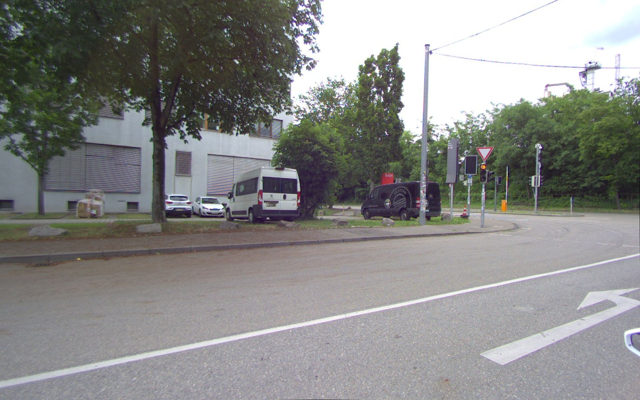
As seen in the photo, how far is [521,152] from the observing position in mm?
38499

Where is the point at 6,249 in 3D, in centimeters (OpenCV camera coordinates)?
(-720, 103, 747)

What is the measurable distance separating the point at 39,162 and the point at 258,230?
16.5 m

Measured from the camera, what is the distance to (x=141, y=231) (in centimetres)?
1069

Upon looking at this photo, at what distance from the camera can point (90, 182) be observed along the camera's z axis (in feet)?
78.9

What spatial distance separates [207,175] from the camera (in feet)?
93.1

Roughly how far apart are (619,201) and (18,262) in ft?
144

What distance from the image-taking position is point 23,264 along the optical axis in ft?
22.4

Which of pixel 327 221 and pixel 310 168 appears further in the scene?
pixel 310 168

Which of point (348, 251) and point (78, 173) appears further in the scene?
point (78, 173)

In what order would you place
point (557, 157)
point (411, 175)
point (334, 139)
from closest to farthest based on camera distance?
point (334, 139), point (557, 157), point (411, 175)

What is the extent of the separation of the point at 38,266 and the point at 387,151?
24.7 meters

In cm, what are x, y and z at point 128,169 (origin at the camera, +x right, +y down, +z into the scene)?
(-1494, -244, 2528)

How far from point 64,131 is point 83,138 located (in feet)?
5.98

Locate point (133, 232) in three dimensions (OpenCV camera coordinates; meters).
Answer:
(-6.06, 0.94, 10.54)

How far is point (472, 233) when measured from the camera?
1396 cm

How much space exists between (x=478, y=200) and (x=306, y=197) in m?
34.5

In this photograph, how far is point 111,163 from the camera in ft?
80.9

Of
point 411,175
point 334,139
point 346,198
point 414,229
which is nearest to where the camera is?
point 414,229

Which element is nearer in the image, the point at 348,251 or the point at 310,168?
the point at 348,251

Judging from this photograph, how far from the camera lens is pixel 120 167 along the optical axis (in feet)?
81.9

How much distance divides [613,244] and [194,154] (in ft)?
88.5

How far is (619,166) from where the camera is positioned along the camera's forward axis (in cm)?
3091
